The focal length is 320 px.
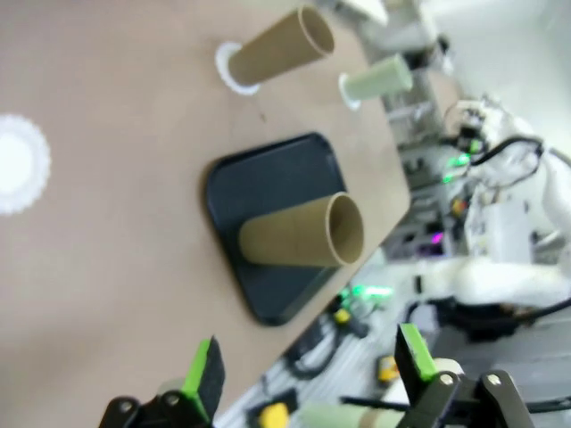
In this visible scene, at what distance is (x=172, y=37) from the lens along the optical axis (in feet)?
1.31

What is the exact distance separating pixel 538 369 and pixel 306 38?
12.017 feet

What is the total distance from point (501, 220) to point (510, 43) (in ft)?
10.24

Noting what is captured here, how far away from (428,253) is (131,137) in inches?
126.71

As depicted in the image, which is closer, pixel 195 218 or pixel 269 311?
pixel 195 218

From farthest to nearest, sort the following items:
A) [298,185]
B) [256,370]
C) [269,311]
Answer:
[298,185] > [269,311] > [256,370]

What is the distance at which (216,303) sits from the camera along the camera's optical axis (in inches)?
16.18

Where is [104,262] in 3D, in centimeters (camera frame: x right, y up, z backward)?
(-19.4, -4.6, -30.8)

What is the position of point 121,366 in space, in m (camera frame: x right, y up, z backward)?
(-0.182, -0.163, -0.301)

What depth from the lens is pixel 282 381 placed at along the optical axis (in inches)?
26.40

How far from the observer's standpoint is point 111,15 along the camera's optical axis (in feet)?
1.06

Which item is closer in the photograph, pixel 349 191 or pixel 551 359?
pixel 349 191

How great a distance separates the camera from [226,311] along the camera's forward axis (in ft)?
1.38

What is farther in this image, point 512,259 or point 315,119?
point 512,259

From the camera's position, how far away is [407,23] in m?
2.94

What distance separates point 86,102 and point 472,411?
411 millimetres

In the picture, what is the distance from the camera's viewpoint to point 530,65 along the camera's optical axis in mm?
3177

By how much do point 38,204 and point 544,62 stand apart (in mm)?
5132

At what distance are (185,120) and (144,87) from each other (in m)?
0.07

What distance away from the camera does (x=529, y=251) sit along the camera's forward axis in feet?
5.90

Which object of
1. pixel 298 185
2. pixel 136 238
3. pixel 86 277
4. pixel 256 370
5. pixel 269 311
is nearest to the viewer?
pixel 86 277

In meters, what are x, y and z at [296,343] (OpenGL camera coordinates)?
(0.022, -0.280, -0.697)

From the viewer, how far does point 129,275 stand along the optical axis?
328 millimetres
